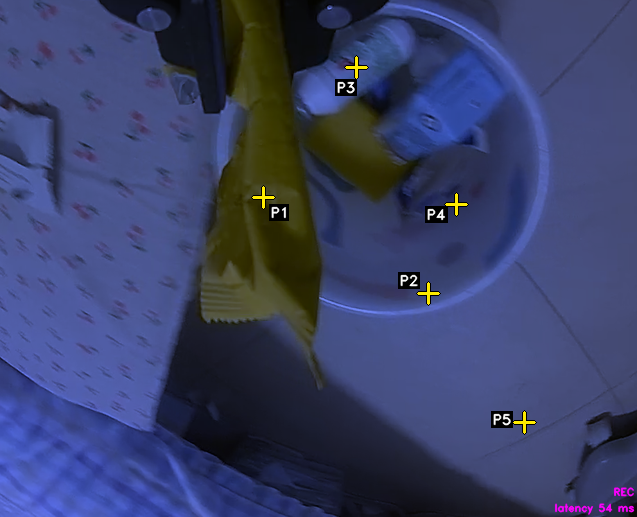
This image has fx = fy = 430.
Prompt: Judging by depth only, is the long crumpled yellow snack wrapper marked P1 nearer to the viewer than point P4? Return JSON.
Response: {"estimate": true}

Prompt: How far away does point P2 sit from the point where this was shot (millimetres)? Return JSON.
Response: {"estimate_mm": 261}

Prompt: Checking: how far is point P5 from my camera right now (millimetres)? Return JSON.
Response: {"estimate_mm": 766}

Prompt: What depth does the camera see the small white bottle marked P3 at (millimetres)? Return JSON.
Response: {"estimate_mm": 287}

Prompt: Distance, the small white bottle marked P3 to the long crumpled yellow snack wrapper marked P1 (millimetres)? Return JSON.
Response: {"estimate_mm": 246}

